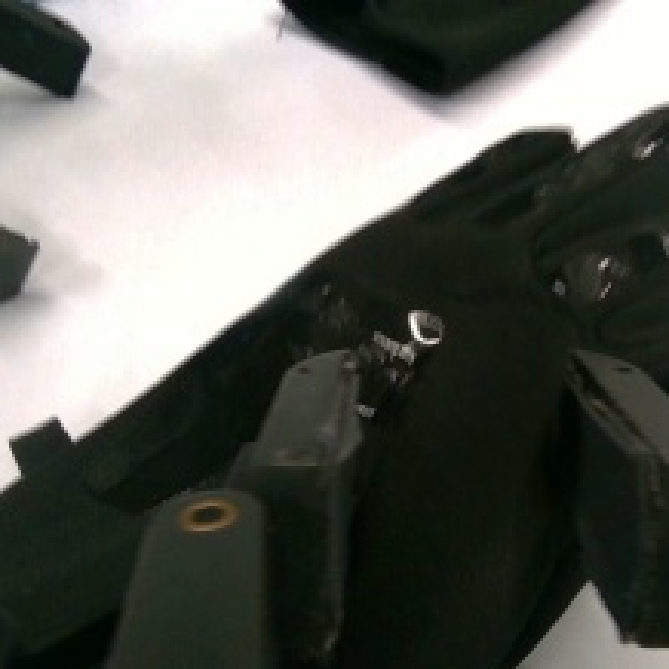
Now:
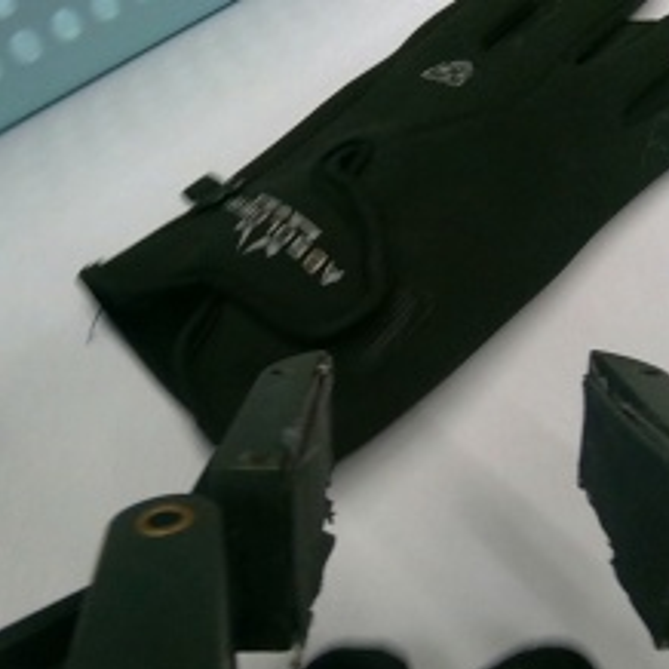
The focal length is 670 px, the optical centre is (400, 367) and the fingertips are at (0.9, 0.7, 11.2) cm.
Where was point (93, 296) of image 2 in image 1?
[281, 3]
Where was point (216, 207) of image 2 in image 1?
out of view
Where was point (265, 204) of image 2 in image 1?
out of view
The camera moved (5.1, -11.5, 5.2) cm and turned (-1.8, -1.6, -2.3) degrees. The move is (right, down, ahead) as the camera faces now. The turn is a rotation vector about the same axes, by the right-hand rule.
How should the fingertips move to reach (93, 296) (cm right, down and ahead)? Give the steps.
Match in image 1: (281, 3)
Lens distortion: small
With the camera's turn undone = (281, 3) rotated by (1.8, 1.6, 2.3) degrees = (314, -27)
Shift in y = -27 - 296 = -323 px
Pixels from centre = -27 - 367 = -394 px
Depth = (focal length * move down - pixels from centre * move ahead) / shift = (670 * (-11.5) - (-394) * 5.2) / (-323) = (-7705 - (-2048.8)) / (-323) = -5656.2 / (-323) = 17.5 cm
Right of the camera = (x - centre x) * depth / focal length = (93 - 400) * 17.5 / 670 = -8.0 cm
Down from the camera = (y - centre y) * depth / focal length = (296 - 367) * 17.5 / 670 = -1.9 cm
From the fingertips = (right, down, depth) - fingertips = (-8.0, -1.9, 17.5) - (0.9, 0.7, 11.2) = (-8.9, -2.6, 6.3) cm
Between the fingers? no
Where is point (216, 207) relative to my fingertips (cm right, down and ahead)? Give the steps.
Match in image 1: out of view, so can't triangulate
Estimated depth ≈ 18.0 cm
Right of the camera = (x - centre x) * depth / focal length = (216 - 400) * 18.0 / 670 = -4.9 cm
Down from the camera = (y - centre y) * depth / focal length = (207 - 367) * 18.0 / 670 = -4.3 cm
From the fingertips = (right, down, depth) - fingertips = (-4.9, -4.3, 18.0) - (0.9, 0.7, 11.2) = (-5.8, -5.0, 6.8) cm
Between the fingers? no
